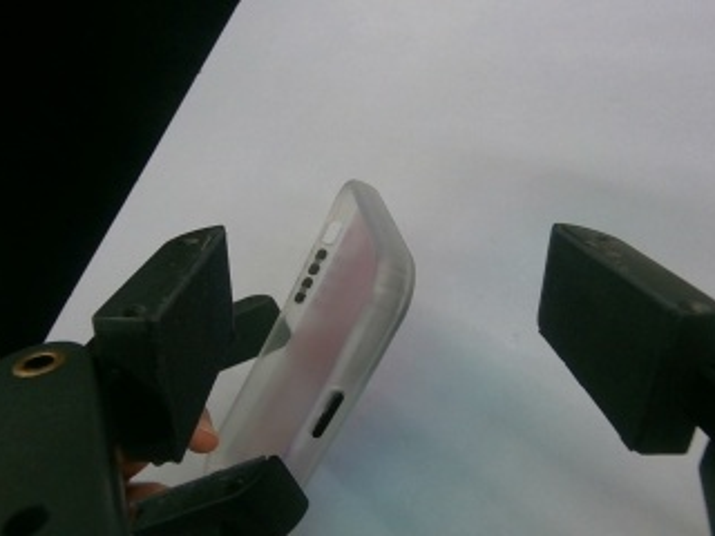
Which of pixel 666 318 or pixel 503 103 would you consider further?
pixel 503 103

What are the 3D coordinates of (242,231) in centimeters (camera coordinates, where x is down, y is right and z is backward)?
(-2.7, -8.3, -34.8)

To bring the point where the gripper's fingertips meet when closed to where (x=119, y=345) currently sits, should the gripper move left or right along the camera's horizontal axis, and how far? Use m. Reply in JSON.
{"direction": "left", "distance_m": 0.041}

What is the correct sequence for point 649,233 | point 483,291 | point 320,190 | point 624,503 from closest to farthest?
point 624,503, point 649,233, point 483,291, point 320,190

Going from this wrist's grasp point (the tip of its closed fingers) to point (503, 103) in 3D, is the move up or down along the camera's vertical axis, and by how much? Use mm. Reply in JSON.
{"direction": "up", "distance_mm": 94}

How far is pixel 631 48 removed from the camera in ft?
0.750

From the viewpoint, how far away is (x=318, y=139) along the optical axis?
1.104ft

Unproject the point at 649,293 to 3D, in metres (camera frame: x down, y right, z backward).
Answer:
(0.004, 0.045, -0.075)

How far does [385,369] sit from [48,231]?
0.754 metres

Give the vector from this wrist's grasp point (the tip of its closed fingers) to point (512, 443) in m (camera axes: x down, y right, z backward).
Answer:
(0.064, 0.055, -0.083)

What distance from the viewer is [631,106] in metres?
0.218

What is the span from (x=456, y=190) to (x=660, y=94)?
0.321 feet

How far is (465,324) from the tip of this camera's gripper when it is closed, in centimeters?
12.2

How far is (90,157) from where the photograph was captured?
796mm

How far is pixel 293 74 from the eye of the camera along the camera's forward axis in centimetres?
38.4

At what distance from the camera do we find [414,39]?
0.318m

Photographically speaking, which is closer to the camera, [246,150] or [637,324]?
[637,324]

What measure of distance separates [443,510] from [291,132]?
0.268 metres

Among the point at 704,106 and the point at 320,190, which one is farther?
the point at 320,190

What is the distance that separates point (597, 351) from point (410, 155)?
8.37 inches

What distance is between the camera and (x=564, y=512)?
0.578 ft

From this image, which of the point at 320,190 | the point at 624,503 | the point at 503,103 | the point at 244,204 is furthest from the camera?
the point at 244,204

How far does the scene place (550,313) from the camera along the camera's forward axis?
104mm

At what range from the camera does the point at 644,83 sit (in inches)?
8.60

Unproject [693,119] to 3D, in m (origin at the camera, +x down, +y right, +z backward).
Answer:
(-0.062, 0.139, -0.201)

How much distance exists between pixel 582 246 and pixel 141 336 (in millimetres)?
78

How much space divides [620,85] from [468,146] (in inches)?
2.94
